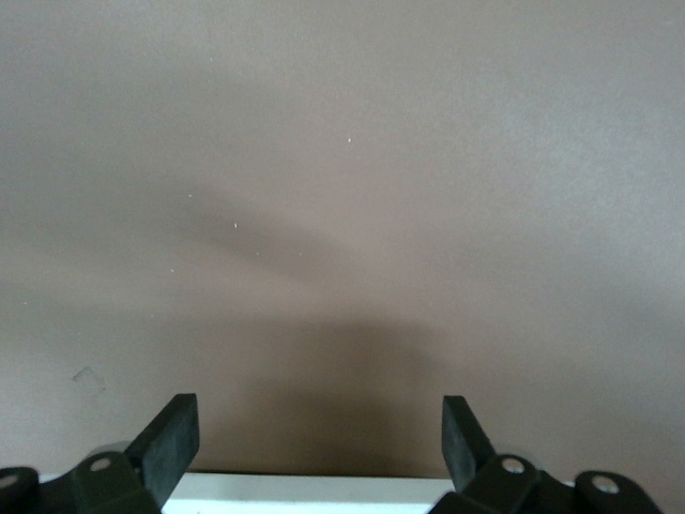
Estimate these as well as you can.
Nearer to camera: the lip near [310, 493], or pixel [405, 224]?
Pixel [405, 224].
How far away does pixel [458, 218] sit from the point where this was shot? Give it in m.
Approximately 0.277 metres.
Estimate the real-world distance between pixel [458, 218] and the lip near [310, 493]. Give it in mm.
Approximately 247 millimetres.
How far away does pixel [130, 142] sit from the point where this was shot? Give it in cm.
Approximately 26.8 centimetres.
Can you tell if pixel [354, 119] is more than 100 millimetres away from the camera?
Yes.
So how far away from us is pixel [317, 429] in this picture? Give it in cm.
Approximately 33.7 centimetres.
